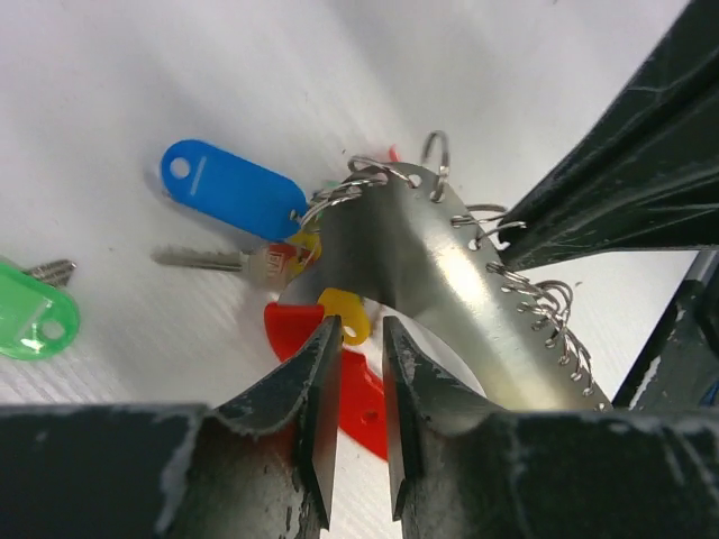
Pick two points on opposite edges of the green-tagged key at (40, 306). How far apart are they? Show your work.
Real size ≈ 2.8 cm
Edges: (40, 265), (40, 358)
Size in the image = 358 - 265 = 93 px
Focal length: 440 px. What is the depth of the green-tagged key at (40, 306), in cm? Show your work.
Distance = focal length × real size / size in the image = 440 × 2.8 / 93 = 13.2 cm
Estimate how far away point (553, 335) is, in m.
0.136
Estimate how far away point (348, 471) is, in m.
0.174
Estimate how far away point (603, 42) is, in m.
0.279
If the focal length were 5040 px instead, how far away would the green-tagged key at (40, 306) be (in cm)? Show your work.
Distance = focal length × real size / size in the image = 5040 × 2.8 / 93 = 151.7 cm
